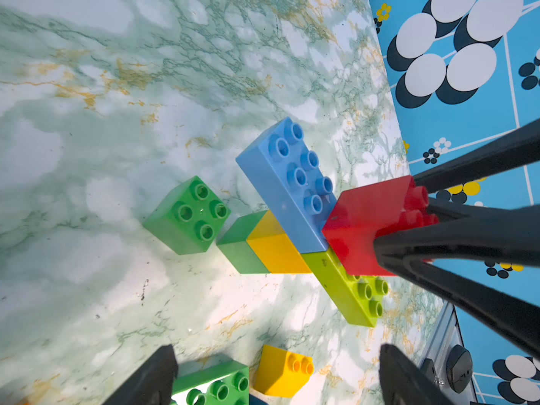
Are you pointing at the green square brick seen at <234, 246> closely enough that the miss is under 15 mm? Answer yes or no.
no
tool tip to the yellow brick seen at <287, 368>, distance please
I need it in millimeters. Leave out the unit.
115
How much farther forward along the gripper's pointing direction is the green square brick seen at <234, 246> than the fingertips in millimeters? Leave out the unit.
94
